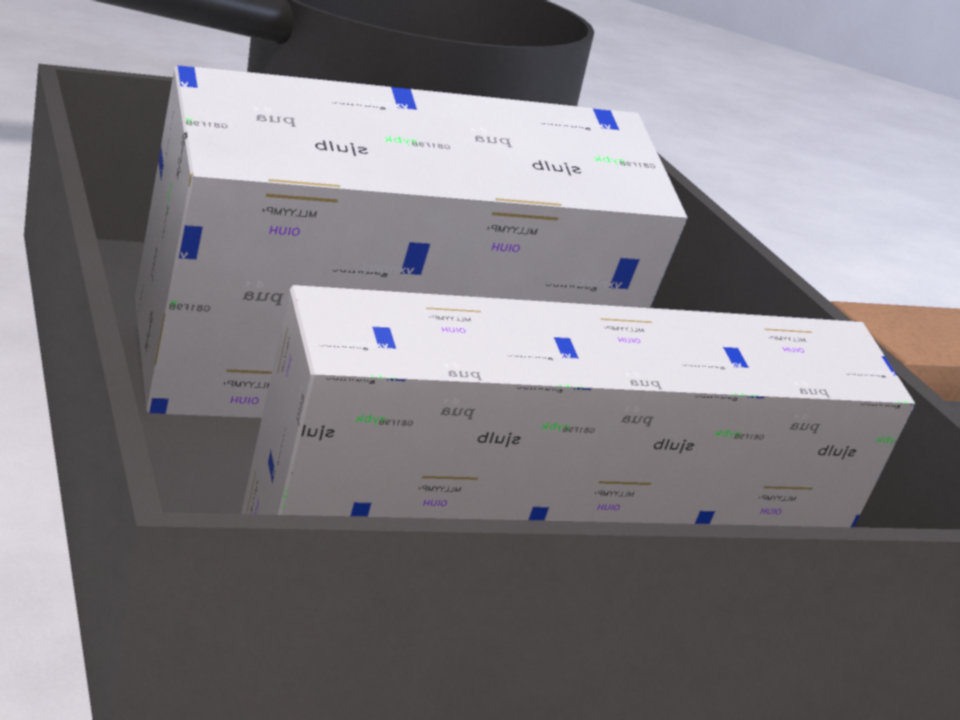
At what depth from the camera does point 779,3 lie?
4.707ft

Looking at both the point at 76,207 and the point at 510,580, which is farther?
the point at 76,207

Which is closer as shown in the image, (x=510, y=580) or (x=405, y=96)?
(x=510, y=580)

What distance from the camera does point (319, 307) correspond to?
46.5 cm

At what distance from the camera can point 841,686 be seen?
468 mm

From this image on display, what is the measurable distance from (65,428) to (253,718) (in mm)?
159

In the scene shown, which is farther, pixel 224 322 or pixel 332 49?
pixel 332 49

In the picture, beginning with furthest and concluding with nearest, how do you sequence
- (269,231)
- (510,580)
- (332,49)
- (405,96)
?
1. (332,49)
2. (405,96)
3. (269,231)
4. (510,580)

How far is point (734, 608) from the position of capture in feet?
1.46

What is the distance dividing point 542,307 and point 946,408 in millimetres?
141

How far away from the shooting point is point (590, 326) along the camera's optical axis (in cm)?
48.9

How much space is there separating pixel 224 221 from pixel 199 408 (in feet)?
0.27

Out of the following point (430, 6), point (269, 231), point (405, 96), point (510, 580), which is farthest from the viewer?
point (430, 6)

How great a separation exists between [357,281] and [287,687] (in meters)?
0.20

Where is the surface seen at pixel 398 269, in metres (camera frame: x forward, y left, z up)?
(0.585, 0.027, 0.030)

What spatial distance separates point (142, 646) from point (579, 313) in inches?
6.27

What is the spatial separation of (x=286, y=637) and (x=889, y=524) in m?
0.23

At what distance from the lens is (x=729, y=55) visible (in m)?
1.37

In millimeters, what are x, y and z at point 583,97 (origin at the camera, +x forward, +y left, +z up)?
(1156, -68, 172)

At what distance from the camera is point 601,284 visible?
60.9cm

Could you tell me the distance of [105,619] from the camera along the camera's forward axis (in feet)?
1.42

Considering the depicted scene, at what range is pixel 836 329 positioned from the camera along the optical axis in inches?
20.45

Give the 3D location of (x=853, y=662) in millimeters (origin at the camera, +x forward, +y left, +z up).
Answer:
(465, -99, -80)
